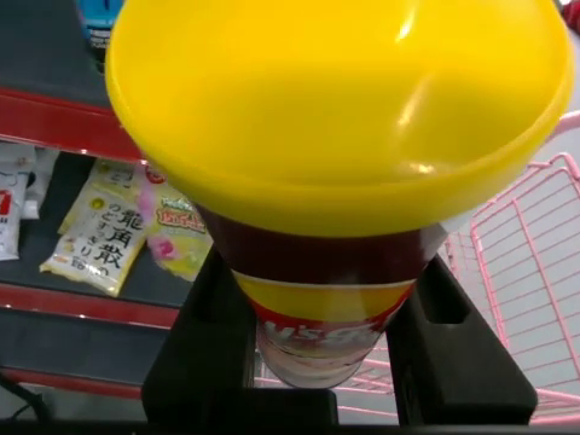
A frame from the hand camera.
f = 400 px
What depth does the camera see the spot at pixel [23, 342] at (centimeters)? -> 92.2 cm
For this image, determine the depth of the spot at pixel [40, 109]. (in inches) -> 11.8 in
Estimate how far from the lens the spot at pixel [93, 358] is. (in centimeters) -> 93.2 cm
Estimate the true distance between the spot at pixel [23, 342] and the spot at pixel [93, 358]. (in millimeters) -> 167 mm
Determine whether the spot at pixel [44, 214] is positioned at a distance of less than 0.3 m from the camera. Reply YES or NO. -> NO
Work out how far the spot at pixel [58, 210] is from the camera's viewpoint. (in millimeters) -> 682 mm
